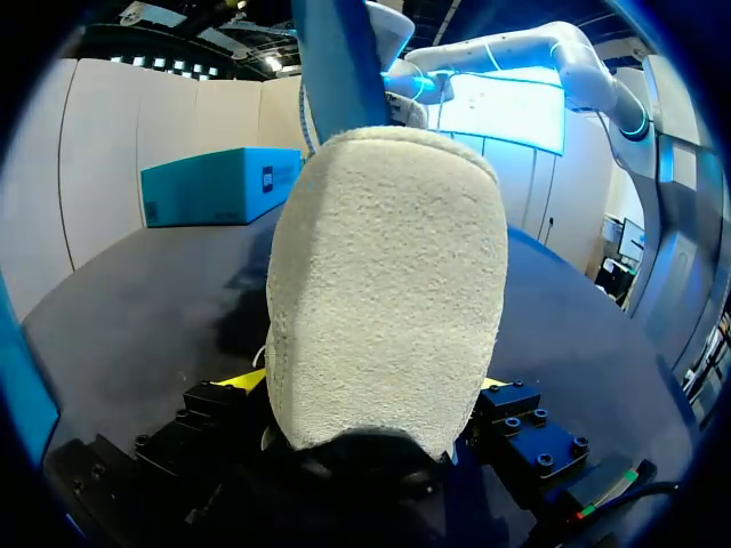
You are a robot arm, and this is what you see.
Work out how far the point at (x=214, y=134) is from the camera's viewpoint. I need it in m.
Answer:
Depth: 1.796 meters.
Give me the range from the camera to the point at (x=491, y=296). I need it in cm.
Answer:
It's 5.6 centimeters away.
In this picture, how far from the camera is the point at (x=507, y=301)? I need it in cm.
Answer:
Approximately 22.5 centimeters.
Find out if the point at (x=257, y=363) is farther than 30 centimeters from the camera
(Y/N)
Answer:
N
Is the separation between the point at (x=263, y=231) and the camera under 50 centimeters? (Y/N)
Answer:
Y
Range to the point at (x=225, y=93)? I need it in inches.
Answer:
64.2 inches from the camera.
